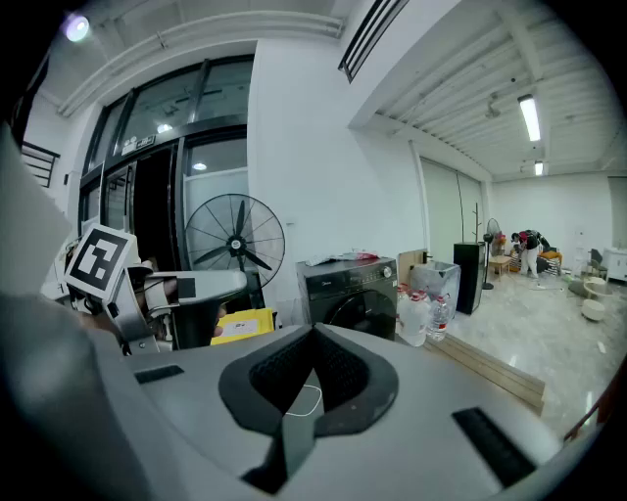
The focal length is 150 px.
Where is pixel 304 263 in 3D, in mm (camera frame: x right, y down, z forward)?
(-67, 84, 1081)

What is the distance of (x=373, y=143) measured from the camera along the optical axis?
5.079 ft

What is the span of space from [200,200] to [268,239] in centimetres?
111.1

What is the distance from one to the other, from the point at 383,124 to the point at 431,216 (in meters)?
1.605

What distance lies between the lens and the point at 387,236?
167.5 cm

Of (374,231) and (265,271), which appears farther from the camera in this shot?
(374,231)

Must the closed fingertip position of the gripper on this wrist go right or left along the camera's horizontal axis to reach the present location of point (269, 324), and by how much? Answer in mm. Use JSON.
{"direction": "left", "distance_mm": 256}

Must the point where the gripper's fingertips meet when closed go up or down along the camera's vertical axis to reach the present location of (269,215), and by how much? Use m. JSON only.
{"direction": "up", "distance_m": 0.345}

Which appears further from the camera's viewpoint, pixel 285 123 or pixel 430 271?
pixel 430 271

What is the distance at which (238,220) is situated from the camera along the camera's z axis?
101.6cm

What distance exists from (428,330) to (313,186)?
6.289 ft

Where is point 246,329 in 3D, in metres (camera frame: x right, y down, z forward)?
(-0.399, 0.460, 0.783)

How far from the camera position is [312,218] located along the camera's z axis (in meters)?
1.456

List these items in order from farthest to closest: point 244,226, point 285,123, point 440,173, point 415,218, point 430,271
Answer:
point 440,173, point 415,218, point 430,271, point 285,123, point 244,226

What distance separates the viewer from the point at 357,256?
0.983m

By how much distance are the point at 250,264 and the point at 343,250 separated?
0.935 metres

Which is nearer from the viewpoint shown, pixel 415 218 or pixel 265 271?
pixel 265 271

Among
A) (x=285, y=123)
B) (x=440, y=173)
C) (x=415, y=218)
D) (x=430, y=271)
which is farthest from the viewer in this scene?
(x=440, y=173)

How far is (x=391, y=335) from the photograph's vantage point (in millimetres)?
879

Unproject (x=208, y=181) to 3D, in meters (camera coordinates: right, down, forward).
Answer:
(-1.234, -0.833, 1.431)

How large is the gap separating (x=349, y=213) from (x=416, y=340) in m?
1.427

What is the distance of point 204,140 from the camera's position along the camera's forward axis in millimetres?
1322

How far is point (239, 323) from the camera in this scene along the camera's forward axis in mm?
842

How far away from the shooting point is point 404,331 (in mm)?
1175

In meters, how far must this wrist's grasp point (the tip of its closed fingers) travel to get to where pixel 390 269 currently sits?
0.846

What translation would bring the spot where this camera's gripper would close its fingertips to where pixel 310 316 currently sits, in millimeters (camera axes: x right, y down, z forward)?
(-11, 288, 641)

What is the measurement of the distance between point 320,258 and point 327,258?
0.047 metres
